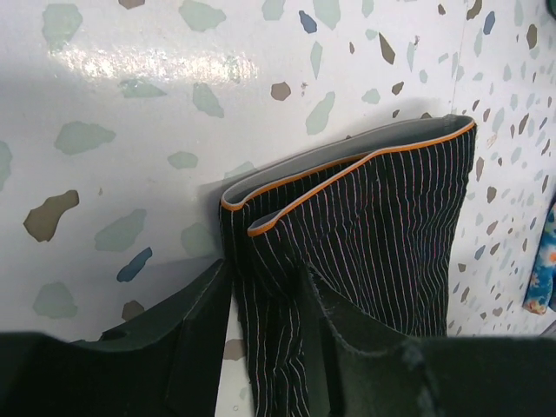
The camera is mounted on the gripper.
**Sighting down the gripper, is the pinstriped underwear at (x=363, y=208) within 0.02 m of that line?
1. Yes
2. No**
2. No

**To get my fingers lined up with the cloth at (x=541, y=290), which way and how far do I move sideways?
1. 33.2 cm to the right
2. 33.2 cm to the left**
1. 33.2 cm to the right

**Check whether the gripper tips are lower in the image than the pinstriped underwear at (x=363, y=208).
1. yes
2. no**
1. yes

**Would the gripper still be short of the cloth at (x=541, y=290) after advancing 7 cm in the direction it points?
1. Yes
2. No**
1. Yes

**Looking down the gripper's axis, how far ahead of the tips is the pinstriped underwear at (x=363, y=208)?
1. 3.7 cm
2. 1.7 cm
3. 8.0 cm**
1. 3.7 cm

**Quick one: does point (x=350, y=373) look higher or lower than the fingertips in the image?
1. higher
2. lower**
2. lower

